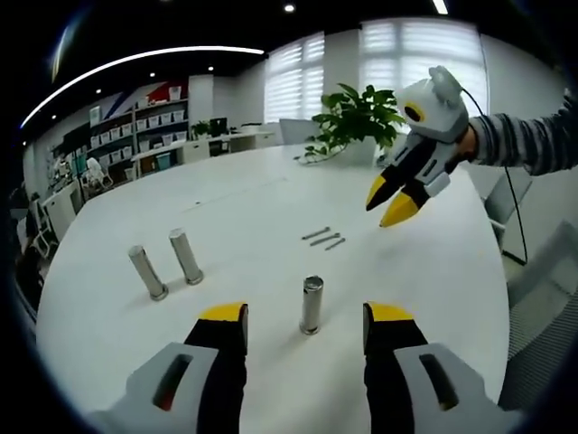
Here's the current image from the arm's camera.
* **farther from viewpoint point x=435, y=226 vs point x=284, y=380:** point x=435, y=226
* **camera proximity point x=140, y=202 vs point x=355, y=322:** point x=355, y=322
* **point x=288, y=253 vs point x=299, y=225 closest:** point x=288, y=253
